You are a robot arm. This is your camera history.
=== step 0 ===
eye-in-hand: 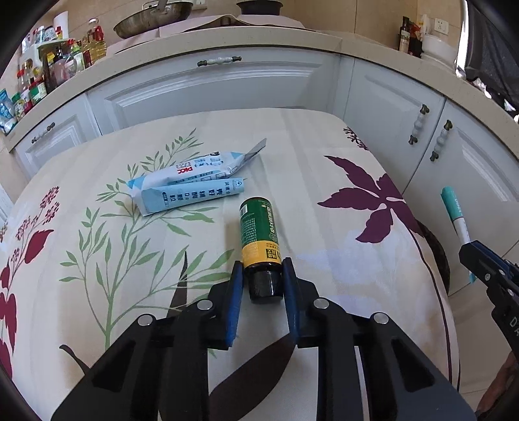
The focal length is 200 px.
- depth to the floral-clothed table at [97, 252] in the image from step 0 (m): 0.129
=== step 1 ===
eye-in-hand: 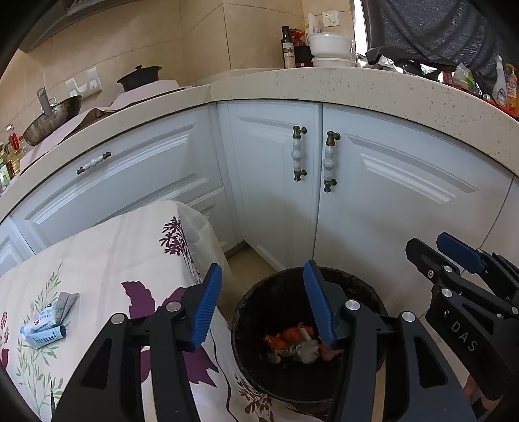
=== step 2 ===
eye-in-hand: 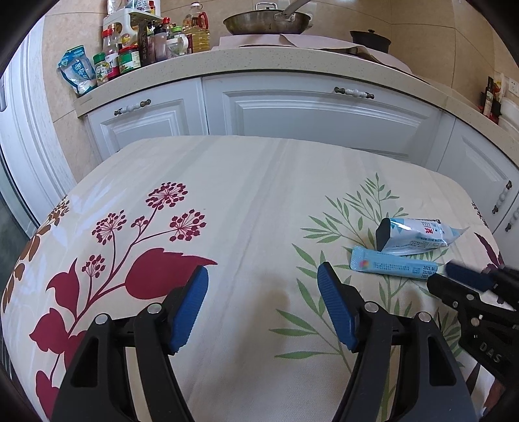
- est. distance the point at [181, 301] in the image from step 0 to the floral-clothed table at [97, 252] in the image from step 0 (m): 0.097
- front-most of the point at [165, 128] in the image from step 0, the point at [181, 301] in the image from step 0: point at [181, 301] in the image from step 0
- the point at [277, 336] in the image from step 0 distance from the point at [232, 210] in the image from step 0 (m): 0.101
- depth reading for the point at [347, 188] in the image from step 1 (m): 0.346
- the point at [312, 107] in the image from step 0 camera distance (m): 0.620
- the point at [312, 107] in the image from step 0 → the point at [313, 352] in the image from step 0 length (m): 0.725
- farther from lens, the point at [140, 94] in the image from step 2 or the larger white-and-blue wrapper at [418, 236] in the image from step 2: point at [140, 94] in the image from step 2
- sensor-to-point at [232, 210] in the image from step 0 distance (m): 0.160
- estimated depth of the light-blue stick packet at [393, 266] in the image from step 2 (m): 0.134
